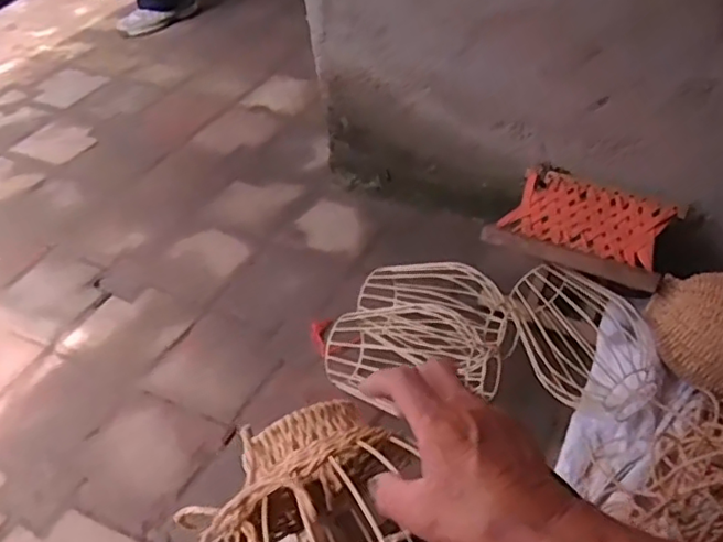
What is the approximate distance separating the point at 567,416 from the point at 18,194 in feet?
4.45

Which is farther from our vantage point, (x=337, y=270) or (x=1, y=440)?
(x=337, y=270)

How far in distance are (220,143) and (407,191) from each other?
544 millimetres

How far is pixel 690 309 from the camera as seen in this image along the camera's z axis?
101.7 cm

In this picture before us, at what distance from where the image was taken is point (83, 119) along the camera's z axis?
1911mm

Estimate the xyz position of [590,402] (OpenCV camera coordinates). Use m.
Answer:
(0.363, 0.210, 1.067)

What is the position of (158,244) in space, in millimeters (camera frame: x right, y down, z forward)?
(-430, -57, 1486)

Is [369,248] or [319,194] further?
[319,194]

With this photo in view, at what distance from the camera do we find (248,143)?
5.749ft

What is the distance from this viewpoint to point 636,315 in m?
1.11

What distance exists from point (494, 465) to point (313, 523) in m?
0.11

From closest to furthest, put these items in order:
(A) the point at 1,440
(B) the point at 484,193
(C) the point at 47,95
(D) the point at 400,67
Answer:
(A) the point at 1,440, (D) the point at 400,67, (B) the point at 484,193, (C) the point at 47,95

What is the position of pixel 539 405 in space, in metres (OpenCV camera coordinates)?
(0.288, 0.218, 1.091)

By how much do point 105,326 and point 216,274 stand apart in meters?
0.23

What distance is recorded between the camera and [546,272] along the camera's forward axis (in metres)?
1.15

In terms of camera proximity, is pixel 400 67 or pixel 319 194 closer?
pixel 400 67

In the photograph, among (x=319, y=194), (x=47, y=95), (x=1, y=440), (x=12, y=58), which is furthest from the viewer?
(x=12, y=58)

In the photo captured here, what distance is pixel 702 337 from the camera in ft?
3.27

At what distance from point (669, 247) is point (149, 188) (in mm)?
1161

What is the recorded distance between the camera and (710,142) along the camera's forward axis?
3.805ft

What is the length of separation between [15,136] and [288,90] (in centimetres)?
72.9

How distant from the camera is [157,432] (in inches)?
44.53

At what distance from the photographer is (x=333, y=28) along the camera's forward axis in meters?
1.29
